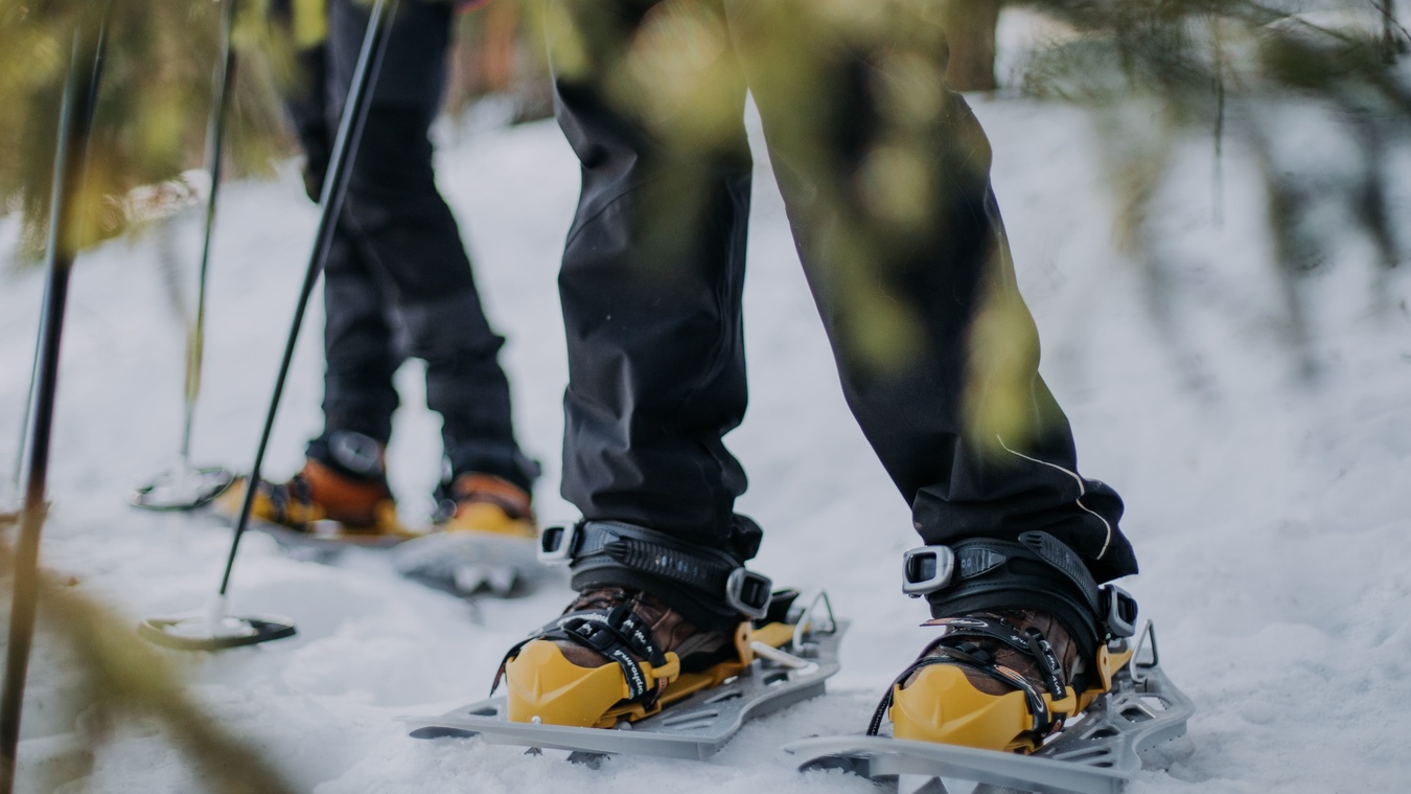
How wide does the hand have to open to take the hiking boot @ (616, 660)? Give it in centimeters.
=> About 11.4 cm, judging by the image.
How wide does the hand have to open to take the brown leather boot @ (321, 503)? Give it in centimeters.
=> About 10.2 cm, judging by the image.
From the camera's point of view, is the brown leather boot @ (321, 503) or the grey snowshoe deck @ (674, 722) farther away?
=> The brown leather boot, it's more distant.
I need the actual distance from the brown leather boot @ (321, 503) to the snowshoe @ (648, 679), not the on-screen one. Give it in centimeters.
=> I get 105.7 cm.
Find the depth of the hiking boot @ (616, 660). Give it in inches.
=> Maybe 42.2 in.
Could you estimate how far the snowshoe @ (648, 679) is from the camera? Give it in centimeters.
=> Close to 109.1 cm.
